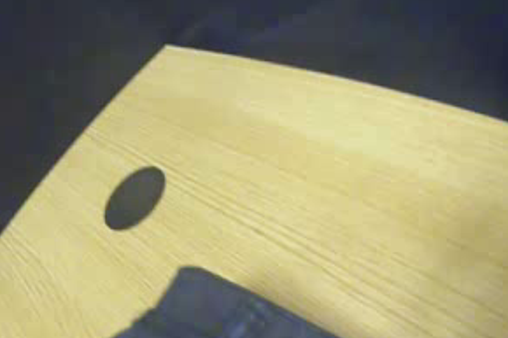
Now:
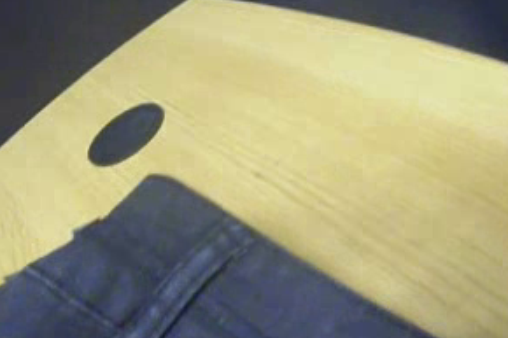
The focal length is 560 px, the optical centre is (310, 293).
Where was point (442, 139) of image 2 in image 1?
[412, 188]
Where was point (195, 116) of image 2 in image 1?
[192, 177]
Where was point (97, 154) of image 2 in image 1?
[112, 219]
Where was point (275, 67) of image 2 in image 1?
[257, 123]
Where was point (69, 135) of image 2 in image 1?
[82, 201]
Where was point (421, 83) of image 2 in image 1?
[388, 132]
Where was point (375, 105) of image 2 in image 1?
[351, 159]
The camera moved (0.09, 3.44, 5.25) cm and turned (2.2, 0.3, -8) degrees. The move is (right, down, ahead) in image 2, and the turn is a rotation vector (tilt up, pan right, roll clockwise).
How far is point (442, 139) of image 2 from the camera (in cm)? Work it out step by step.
In image 1: (412, 188)
Lens distortion: too large to triangulate
Depth by eye ~ 23.6 cm
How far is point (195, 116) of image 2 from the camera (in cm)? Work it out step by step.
In image 1: (192, 177)
Lens distortion: too large to triangulate
Depth by eye ~ 30.7 cm
